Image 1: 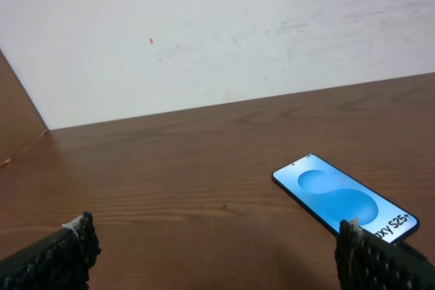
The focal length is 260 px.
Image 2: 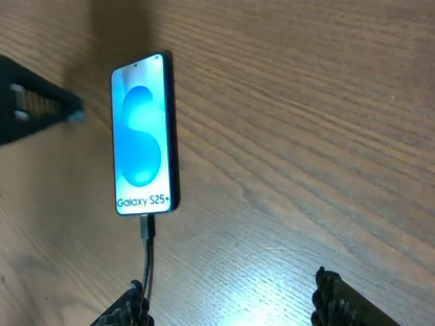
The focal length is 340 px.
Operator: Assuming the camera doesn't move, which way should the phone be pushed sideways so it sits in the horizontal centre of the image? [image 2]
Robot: right
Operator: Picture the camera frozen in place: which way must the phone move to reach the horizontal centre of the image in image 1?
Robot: left
